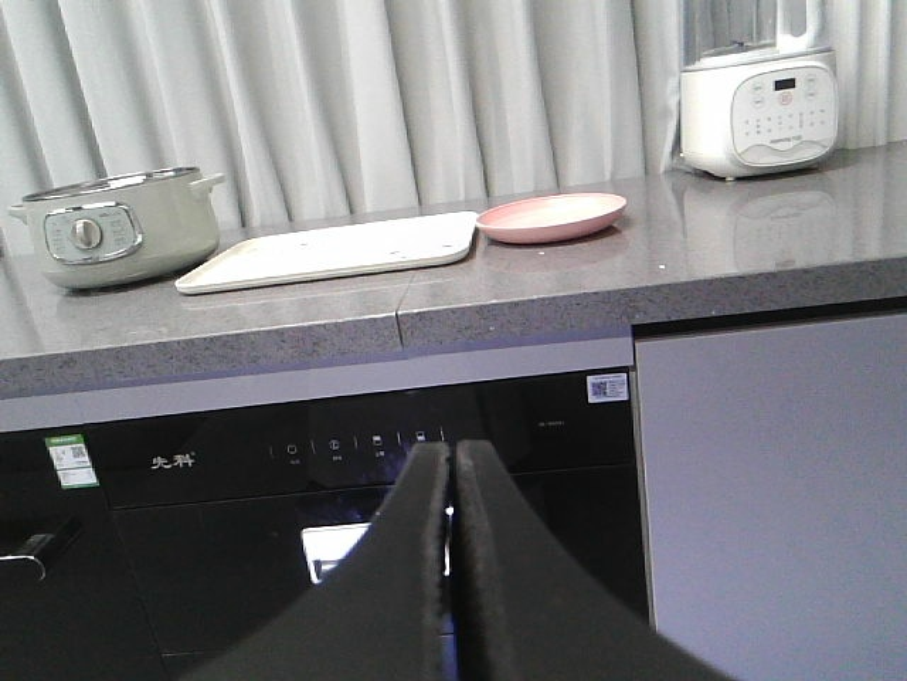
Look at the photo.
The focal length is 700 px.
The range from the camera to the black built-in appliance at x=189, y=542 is eighty-two centimetres.
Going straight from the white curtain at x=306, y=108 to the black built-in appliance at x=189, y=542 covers seventy-seven centimetres.
